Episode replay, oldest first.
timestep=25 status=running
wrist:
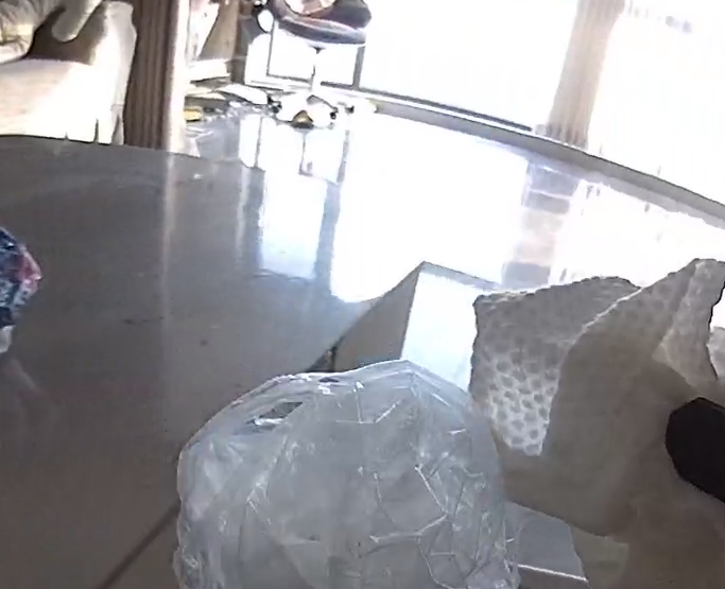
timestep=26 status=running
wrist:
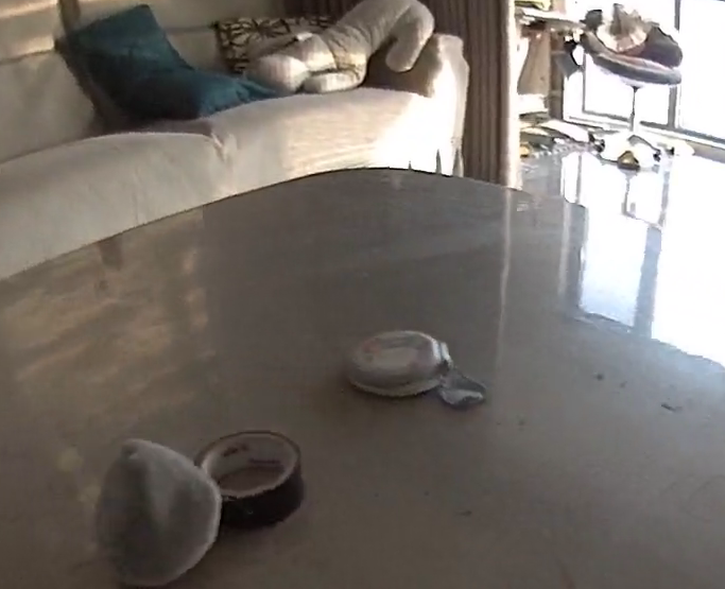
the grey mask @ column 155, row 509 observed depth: 22 cm
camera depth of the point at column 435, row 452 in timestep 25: 11 cm
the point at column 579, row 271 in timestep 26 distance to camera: 53 cm
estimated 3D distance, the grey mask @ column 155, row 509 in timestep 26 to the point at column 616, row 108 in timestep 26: 389 cm
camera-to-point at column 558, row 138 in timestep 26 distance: 326 cm
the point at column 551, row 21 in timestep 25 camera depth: 338 cm
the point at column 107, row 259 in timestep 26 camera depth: 62 cm
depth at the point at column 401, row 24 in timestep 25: 368 cm
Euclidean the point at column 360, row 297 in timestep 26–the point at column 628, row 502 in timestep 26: 26 cm
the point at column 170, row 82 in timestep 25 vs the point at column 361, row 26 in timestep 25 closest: the point at column 170, row 82 in timestep 25
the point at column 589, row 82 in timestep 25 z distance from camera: 331 cm
